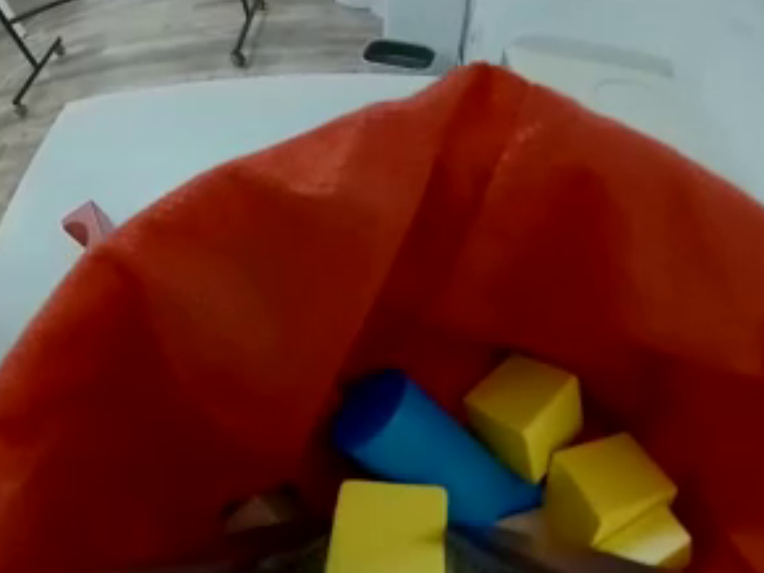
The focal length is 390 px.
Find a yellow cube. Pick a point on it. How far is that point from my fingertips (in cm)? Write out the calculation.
Where the fingertips would meet: pixel (359, 516), depth ≈ 10.7 cm
Yellow cube: pixel (527, 409), depth ≈ 12.4 cm
Forward = object depth − fingertip depth = 12.4 − 10.7 = 1.7 cm
Right of the fingertips ≈ 5.4 cm
Down from the fingertips ≈ -2.7 cm
Distance = √(forward² + right² + down²) = √(1.7² + 5.4² + (-2.7)²) = 6.3 cm
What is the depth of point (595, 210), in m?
0.054
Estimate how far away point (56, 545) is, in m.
0.054
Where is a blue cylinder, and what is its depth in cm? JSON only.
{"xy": [388, 427], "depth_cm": 10.6}
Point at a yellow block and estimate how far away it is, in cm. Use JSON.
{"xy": [603, 485], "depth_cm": 10.9}
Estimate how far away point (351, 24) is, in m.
1.514
